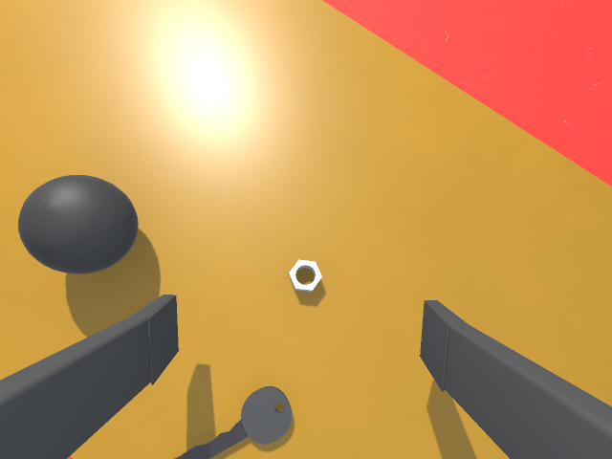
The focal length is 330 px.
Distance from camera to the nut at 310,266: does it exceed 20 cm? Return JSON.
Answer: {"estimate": false}
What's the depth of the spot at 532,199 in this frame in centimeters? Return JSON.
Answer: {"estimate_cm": 16.9}
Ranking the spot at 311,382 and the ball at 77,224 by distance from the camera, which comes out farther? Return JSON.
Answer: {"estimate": "spot at 311,382"}
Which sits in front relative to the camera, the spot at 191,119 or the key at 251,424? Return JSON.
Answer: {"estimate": "key at 251,424"}
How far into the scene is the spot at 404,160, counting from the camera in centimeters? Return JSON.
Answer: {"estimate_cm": 17.2}
